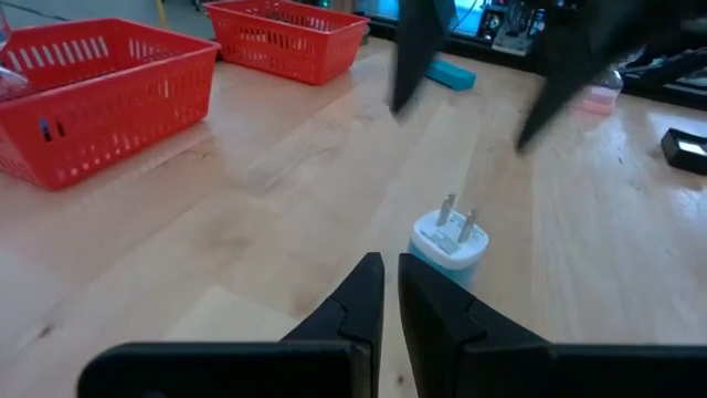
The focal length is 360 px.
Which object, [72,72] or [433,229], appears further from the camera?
[72,72]

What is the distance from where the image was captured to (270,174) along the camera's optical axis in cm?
23.8

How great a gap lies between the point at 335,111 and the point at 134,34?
17.3cm

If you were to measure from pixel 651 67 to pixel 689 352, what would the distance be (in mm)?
635

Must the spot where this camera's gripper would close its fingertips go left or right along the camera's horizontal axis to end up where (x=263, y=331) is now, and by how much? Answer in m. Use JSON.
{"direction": "left", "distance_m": 0.048}

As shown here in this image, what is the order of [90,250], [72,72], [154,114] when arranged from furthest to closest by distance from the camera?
[72,72]
[154,114]
[90,250]

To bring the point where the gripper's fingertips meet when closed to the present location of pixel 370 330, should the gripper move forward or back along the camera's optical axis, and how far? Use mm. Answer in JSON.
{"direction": "back", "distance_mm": 46}

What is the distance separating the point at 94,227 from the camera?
18.0 centimetres

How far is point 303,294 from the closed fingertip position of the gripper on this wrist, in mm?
68

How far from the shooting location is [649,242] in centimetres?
22.9

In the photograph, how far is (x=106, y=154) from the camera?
0.705ft

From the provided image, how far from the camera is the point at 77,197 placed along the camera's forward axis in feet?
0.644

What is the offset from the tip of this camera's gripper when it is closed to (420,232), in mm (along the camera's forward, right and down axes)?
(47, 18, -6)

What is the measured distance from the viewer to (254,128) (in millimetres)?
286

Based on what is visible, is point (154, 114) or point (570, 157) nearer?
point (154, 114)

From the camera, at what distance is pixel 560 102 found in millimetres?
121

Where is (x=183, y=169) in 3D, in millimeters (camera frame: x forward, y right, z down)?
(230, -111, -21)

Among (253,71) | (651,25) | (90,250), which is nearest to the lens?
(651,25)

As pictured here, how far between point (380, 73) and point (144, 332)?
1.255 feet

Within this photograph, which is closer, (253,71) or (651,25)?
(651,25)

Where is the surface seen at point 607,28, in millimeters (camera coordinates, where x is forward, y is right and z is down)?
(118, 83, -58)

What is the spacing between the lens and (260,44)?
367 millimetres

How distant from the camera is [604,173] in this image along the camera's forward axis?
30.1 cm

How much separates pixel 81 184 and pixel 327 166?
0.487 ft

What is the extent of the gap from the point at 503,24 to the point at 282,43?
454 mm

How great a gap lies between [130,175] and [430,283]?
20.9 centimetres

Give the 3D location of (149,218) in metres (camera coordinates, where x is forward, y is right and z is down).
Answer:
(0.190, -0.111, 0.008)
